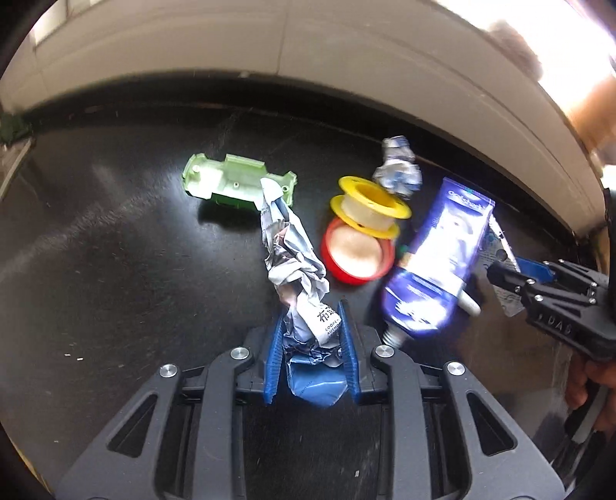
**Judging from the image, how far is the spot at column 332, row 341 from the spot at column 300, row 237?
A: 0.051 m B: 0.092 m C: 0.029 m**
A: 0.051 m

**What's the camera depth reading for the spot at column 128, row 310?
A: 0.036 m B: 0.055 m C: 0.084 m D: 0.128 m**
D: 0.128 m

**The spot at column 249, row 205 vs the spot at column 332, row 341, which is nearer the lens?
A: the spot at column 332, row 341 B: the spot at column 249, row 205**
A: the spot at column 332, row 341

